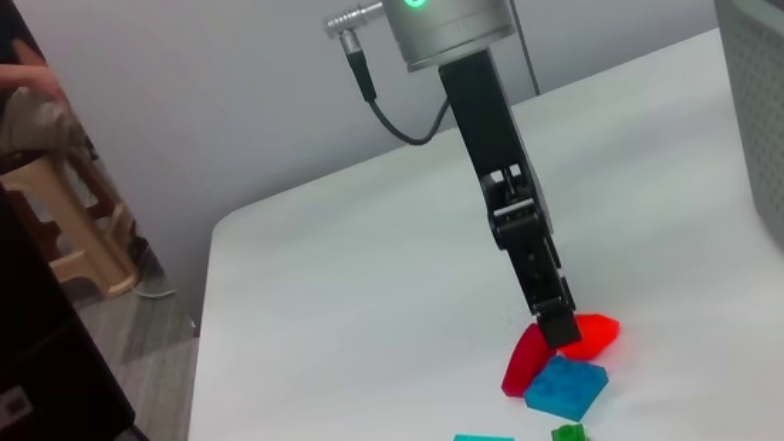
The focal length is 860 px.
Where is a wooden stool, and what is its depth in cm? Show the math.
Location: (36, 175)
Opposite edges: (37, 152), (122, 292)
Span in the image = sqrt((122 - 37)^2 + (292 - 152)^2) = 164 px
True span: about 37.2 cm
Distance = focal length * true span / span in the image = 860 * 37.2 / 164 = 195.1 cm
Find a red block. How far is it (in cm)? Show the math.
Location: (598, 329)
Opposite edges: (580, 358), (601, 316)
Span in the image = sqrt((601 - 580)^2 + (358 - 316)^2) = 47 px
True span: about 2.5 cm
Distance = focal length * true span / span in the image = 860 * 2.5 / 47 = 45.7 cm
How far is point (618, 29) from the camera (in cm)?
82.8
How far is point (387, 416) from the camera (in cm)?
47.0
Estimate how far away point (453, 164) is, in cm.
71.8
